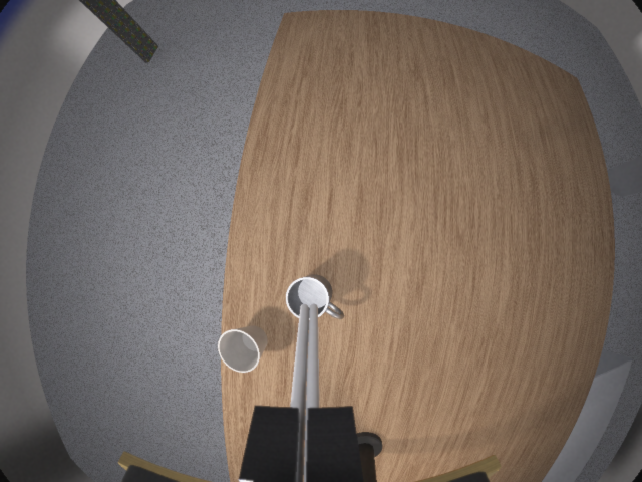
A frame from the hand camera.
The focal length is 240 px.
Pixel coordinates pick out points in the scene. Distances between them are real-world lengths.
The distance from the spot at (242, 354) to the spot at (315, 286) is 217 mm.
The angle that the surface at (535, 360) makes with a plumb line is 90 deg.
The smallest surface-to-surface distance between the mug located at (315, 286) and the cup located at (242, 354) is 94 mm.
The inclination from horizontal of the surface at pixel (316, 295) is 0 deg.
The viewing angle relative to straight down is 8 deg.
